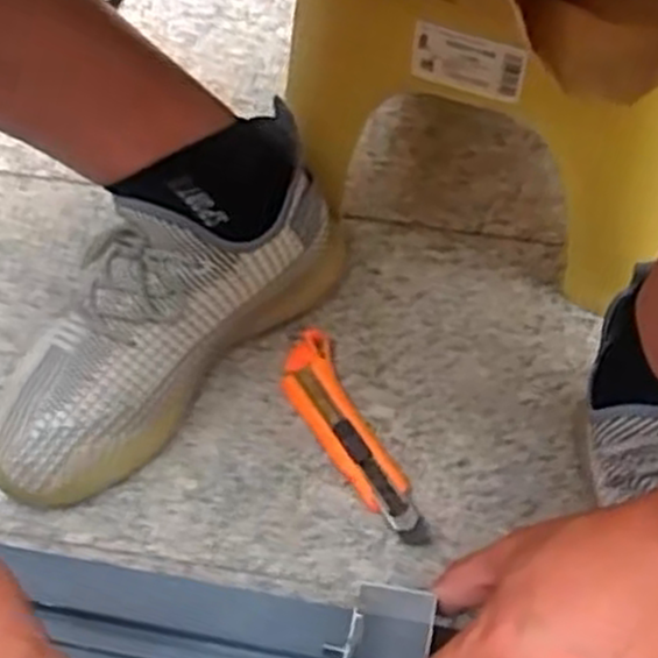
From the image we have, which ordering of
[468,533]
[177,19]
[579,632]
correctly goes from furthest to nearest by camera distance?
[177,19] > [468,533] > [579,632]

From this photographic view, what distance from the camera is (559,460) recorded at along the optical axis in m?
0.584

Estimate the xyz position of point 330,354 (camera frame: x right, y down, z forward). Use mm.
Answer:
(2, 20, 630)

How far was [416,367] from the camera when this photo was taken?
63.4 centimetres

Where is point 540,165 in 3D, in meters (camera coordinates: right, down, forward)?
(0.173, -0.129, 0.745)

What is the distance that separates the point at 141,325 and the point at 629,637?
0.335 metres

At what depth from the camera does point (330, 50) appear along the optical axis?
0.610 m

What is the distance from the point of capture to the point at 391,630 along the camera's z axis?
1.529 feet

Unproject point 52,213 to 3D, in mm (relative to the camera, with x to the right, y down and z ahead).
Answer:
(-214, -87, 733)

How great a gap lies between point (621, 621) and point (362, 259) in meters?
0.384

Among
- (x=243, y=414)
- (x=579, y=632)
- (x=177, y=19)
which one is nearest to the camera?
(x=579, y=632)

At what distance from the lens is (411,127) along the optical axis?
75.9 cm

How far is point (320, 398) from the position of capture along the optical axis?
23.87 inches

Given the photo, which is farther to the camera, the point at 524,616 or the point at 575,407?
the point at 575,407

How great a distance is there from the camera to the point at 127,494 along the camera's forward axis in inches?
22.95

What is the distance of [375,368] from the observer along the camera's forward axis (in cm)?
63.2

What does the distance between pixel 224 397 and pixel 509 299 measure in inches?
8.62

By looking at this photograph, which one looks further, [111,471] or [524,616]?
[111,471]

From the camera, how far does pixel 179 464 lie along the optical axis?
1.952ft

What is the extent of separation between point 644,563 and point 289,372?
0.309 meters

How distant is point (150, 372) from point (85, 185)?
249 mm

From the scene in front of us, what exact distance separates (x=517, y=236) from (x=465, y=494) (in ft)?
0.730
